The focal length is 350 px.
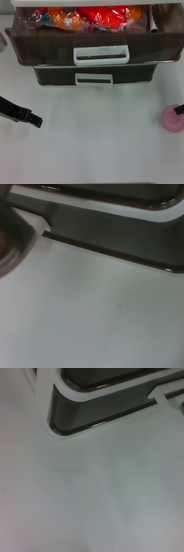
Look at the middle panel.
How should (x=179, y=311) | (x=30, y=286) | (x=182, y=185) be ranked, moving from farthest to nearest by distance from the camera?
(x=30, y=286), (x=179, y=311), (x=182, y=185)

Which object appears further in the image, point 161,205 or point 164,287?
point 164,287

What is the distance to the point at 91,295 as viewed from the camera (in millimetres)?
302

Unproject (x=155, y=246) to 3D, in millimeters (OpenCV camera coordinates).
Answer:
(45, -21, 252)

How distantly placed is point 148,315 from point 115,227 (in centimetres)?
8.2

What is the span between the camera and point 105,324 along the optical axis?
29.2 cm

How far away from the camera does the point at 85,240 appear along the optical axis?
11.80 inches

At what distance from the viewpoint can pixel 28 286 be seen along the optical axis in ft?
1.07

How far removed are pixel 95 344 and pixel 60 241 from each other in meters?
0.10

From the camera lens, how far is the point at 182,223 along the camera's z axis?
0.21 m

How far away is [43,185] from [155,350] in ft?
0.49

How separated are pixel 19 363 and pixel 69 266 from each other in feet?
0.32

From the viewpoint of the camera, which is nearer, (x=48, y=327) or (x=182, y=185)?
(x=182, y=185)

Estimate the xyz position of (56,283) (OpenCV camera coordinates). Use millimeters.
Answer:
(-32, 7, 315)

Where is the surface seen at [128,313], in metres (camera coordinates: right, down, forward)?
(0.030, 0.031, 0.289)

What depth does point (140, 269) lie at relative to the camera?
0.29 m

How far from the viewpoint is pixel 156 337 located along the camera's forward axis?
27.8cm

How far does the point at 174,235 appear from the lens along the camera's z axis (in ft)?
0.74

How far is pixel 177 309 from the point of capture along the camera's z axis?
0.28 meters

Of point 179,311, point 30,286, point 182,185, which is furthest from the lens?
point 30,286

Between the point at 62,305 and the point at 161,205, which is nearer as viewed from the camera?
the point at 161,205

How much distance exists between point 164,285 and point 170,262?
0.075 feet

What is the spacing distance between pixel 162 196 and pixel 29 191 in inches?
3.71
